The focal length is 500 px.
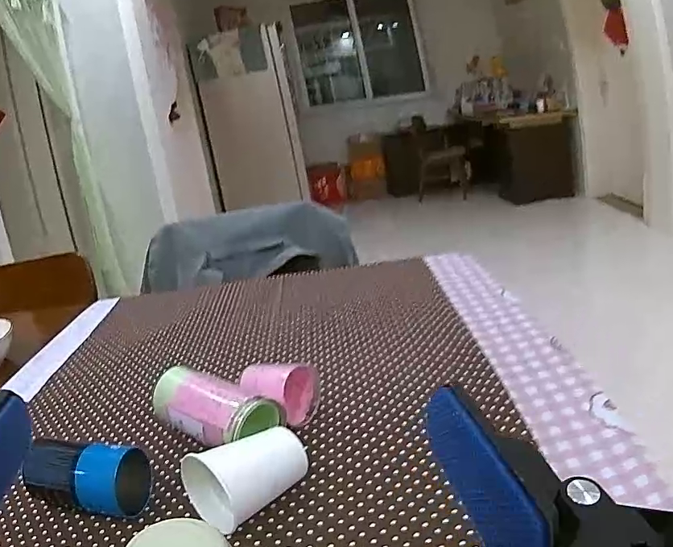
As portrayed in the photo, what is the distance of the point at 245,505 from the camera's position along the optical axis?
34.3cm

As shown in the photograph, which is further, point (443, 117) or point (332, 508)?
point (443, 117)

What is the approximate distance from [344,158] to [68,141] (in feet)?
10.787

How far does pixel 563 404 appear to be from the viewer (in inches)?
17.91

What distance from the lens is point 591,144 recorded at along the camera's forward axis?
364.4cm

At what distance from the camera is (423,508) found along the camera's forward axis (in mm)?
365

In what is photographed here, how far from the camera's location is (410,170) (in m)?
4.751

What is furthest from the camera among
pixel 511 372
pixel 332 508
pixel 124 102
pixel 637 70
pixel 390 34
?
pixel 390 34

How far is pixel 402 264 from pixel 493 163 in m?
3.757

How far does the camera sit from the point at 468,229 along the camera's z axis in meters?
3.502

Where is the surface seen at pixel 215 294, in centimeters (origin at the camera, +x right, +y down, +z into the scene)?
(-22.4, 3.9, 90.5)

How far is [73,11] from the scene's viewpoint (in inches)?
83.50

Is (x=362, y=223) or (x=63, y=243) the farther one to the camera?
(x=362, y=223)

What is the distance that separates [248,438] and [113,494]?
0.122 m

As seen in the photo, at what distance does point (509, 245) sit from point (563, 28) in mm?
2035

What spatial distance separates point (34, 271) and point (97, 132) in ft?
4.916

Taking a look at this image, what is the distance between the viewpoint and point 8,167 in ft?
7.065

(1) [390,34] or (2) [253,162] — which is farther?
(1) [390,34]

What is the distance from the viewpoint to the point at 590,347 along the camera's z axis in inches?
70.82

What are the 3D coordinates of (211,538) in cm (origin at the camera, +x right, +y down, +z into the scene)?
(-5.9, 14.1, 23.1)

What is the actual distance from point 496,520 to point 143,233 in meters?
2.669

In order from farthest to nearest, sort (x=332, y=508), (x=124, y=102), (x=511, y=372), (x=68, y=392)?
(x=124, y=102) > (x=68, y=392) > (x=511, y=372) > (x=332, y=508)

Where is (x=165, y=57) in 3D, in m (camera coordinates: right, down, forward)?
(-1.047, -1.389, 2.835)
